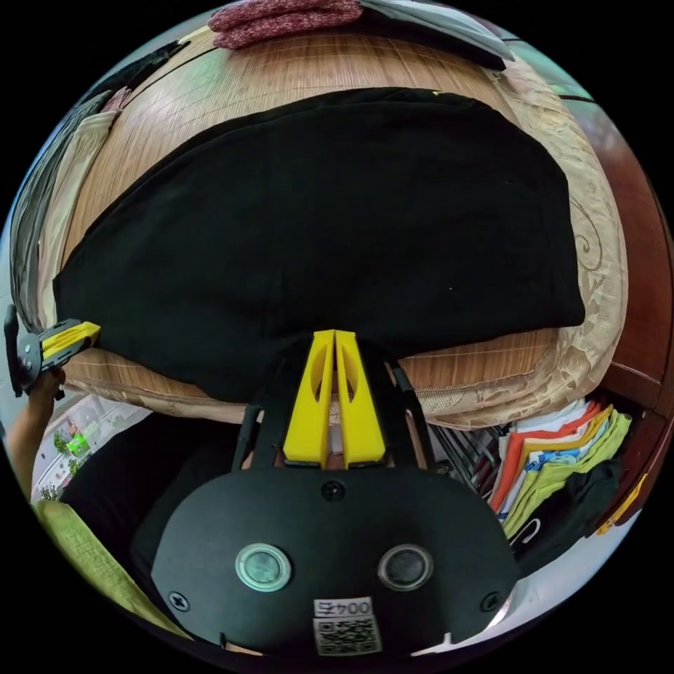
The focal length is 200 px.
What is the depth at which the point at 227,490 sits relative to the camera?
0.135 ft

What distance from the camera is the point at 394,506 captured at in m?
0.039

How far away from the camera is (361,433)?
0.065m

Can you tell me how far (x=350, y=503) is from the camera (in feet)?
0.133

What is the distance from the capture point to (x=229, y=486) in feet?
0.139

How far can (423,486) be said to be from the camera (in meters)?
0.043

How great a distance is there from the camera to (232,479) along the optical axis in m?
0.044

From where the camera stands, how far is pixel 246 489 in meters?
0.042

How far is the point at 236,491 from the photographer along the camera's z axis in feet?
0.136
